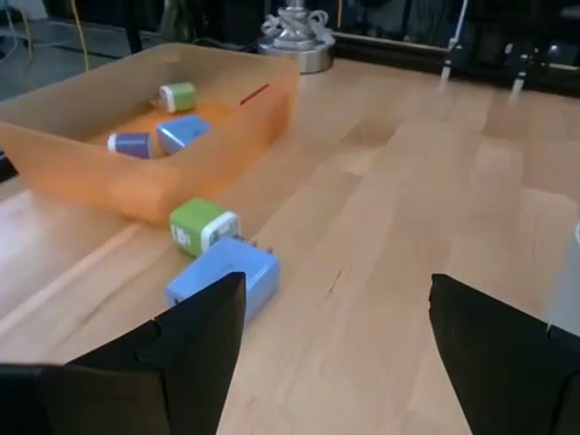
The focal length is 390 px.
Q1. From the camera's viewpoint, is pixel (306, 93) closer in than pixel (207, 307)? Yes or no?
A1. no

Q2. How much more depth does pixel (219, 32) have than pixel (398, 230)? Say it as you would aloud.
A2. three hundred forty-eight centimetres

Q3. How far back from the lens is pixel (533, 411)? Say it as you would aloud.
A3. six centimetres

Q4. Distance of pixel (430, 47) from the lens? Say it as you would aloud.
A4. sixty-nine centimetres

